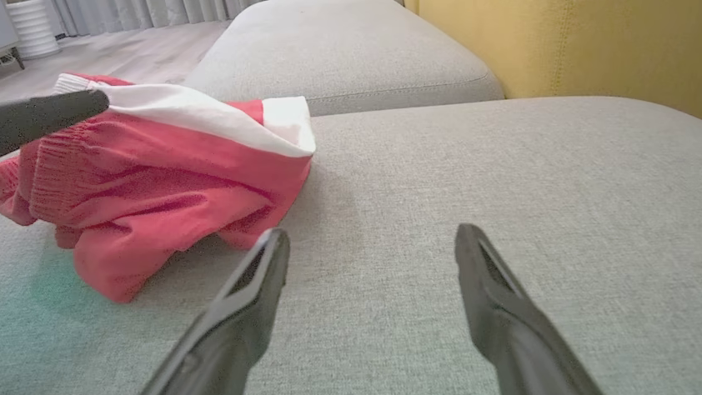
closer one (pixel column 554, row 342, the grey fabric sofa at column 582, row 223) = Pixel column 554, row 342.
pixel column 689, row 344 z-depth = 7 inches.
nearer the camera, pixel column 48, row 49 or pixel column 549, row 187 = Pixel column 549, row 187.
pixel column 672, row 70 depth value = 22 inches.
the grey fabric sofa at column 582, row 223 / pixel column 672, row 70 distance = 19 inches.
